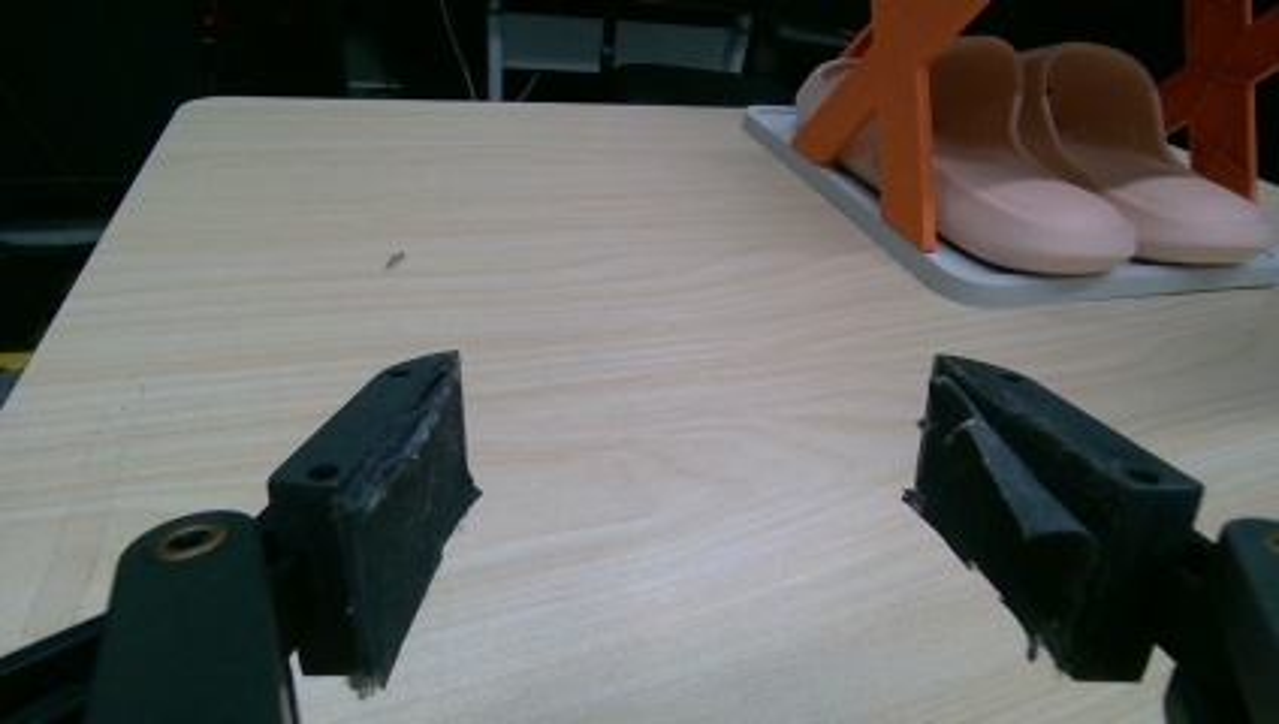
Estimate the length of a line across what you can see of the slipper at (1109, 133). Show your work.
Actual size ≈ 15.8 cm
Opposite edges: (1028, 52), (1237, 261)
Size in pixels = √((1237 - 1028)² + (261 - 52)²) = 296 px
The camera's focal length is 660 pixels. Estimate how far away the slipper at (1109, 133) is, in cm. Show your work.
Depth = focal length · actual size / size in pixels = 660 · 15.8 / 296 = 35.2 cm
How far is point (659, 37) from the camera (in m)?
1.86
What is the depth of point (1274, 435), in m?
0.26
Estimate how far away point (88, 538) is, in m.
0.16
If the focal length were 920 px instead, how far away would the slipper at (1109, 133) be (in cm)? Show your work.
Depth = focal length · actual size / size in pixels = 920 · 15.8 / 296 = 49.1 cm
